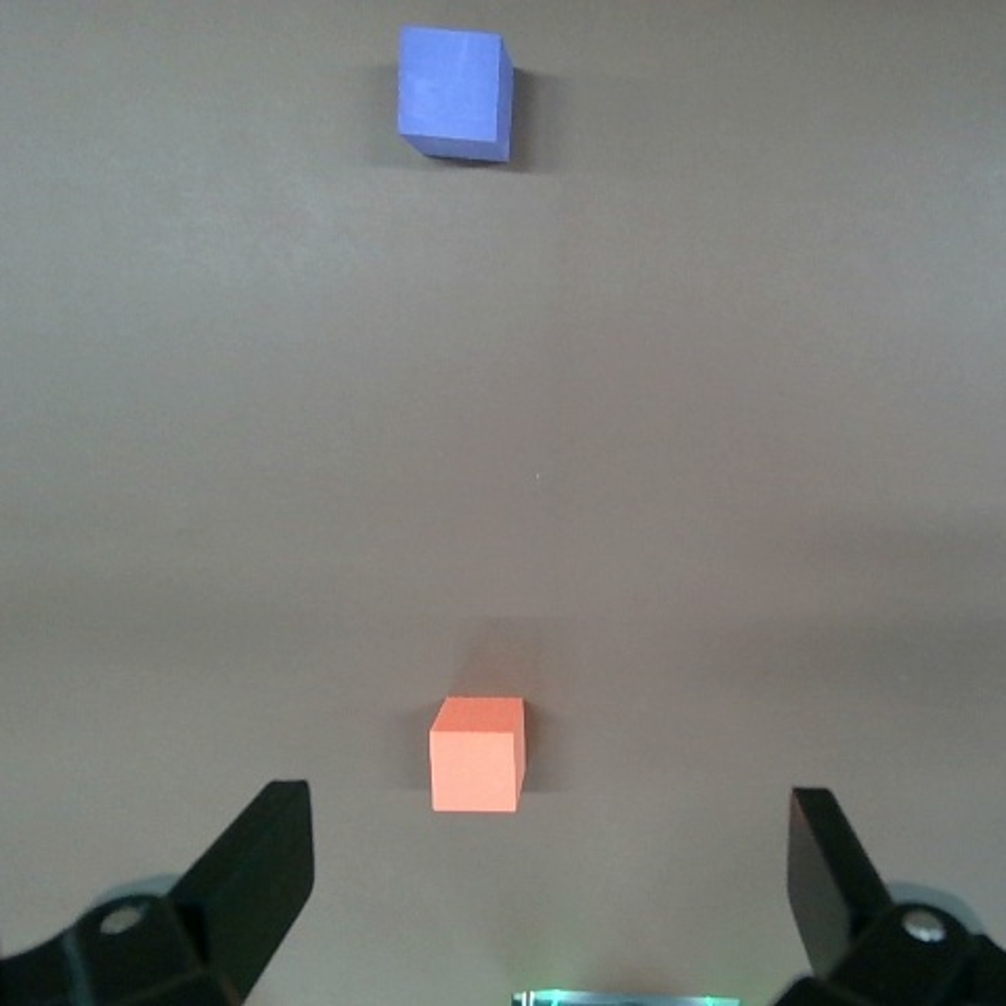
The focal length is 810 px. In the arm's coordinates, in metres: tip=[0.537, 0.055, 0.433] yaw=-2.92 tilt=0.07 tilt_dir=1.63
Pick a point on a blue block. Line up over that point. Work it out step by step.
Blue block: pixel (453, 105)
Where the gripper would land: (597, 475)
Gap right in the picture ≈ -0.081 m
Gap up in the picture ≈ 0.237 m
Picture right, in the arm's axes = (cos(yaw), sin(yaw)) = (cos(-2.92), sin(-2.92)) = (-0.976, -0.220)
Picture up, in the arm's axes = (-sin(yaw), cos(yaw)) = (0.220, -0.976)
Move = gap right × picture right + gap up × picture up = -0.081 × (-0.976, -0.220) + 0.237 × (0.220, -0.976) = (0.131, -0.213) m
New position = tip + move = (0.537, 0.055) + (0.131, -0.213) = (0.668, -0.158) m
Distance to move = √(0.131² + (-0.213)²) = 0.250 m
Lined up before the move (within 0.02 m)? 0.250 ≥ 0.02, so no
